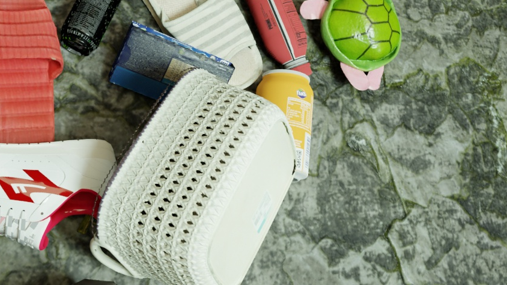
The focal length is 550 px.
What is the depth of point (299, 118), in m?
0.72
